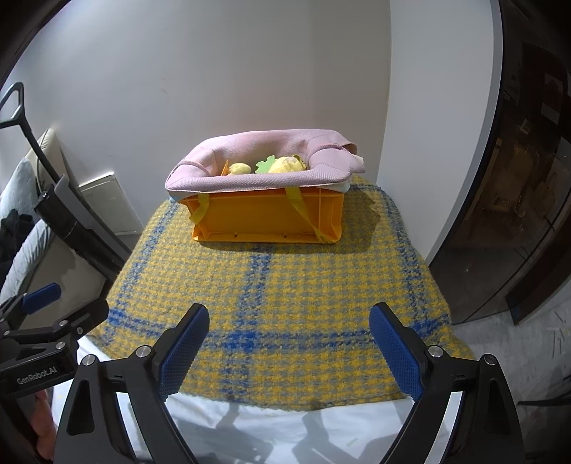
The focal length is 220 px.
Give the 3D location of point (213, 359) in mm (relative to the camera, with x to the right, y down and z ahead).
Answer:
(-101, 163, 251)

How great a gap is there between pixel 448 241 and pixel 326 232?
0.214 m

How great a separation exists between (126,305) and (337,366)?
1.210ft

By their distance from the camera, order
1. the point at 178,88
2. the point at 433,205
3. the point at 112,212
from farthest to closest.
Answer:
the point at 112,212
the point at 178,88
the point at 433,205

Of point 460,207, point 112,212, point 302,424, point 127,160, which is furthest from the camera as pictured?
point 112,212

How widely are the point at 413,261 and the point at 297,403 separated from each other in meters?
0.288

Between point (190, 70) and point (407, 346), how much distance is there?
2.025 ft

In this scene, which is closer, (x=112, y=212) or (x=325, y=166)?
(x=325, y=166)

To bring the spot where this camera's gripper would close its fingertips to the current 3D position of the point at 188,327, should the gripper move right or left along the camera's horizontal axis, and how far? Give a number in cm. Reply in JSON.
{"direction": "left", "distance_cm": 4.5}

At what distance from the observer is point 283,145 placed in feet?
1.336

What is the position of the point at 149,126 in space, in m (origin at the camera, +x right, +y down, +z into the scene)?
(-0.403, -0.322, 0.481)

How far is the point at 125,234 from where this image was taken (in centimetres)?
81.1

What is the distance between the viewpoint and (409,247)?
357 millimetres

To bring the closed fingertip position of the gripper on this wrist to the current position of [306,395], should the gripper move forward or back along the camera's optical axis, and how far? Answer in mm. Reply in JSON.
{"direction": "forward", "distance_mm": 85}

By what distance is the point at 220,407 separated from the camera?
206mm

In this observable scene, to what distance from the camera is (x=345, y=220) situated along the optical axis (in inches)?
16.40

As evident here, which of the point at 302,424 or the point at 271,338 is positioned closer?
the point at 302,424

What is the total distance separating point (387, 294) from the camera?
0.989 ft

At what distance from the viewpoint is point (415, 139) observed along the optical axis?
333 millimetres

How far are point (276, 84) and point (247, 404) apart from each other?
0.604 meters

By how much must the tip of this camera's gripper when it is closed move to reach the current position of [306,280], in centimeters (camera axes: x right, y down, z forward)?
(2.6, 2.9, 20.7)

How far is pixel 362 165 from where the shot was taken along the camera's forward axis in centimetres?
31.8

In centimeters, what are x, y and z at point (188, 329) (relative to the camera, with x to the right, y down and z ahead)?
(-4.3, 4.0, 8.2)

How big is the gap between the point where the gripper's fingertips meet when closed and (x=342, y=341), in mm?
180

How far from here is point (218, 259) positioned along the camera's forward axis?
37.5 centimetres

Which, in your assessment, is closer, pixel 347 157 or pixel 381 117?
pixel 347 157

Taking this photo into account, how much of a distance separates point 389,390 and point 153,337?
34.7cm
